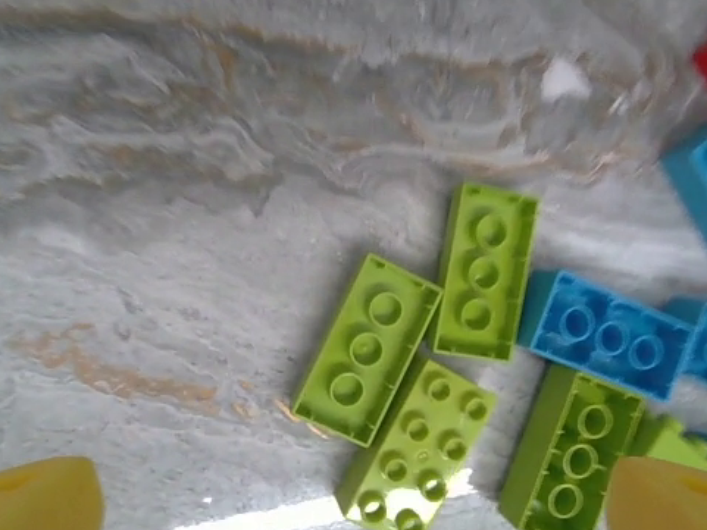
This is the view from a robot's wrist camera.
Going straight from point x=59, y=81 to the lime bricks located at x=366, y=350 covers 14.3 cm.
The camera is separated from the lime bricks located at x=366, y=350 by 21.2 cm.
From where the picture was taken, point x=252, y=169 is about 21.0 cm away.
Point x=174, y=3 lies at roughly 20.3 cm from the camera.
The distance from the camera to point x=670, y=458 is 21.3 cm.
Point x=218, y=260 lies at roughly 20.8 cm from the camera.
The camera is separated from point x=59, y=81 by 19.6 cm.
